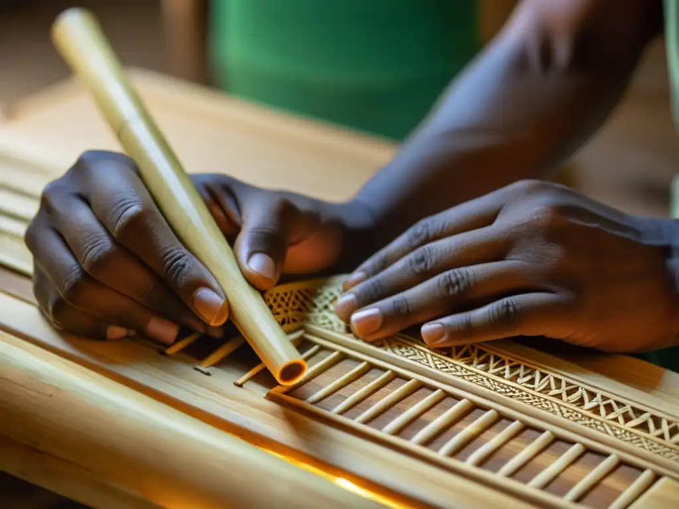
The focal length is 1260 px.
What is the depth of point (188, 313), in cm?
58.1
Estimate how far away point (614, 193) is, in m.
0.89
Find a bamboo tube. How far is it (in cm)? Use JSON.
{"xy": [171, 187], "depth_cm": 60.1}
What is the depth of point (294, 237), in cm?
62.0
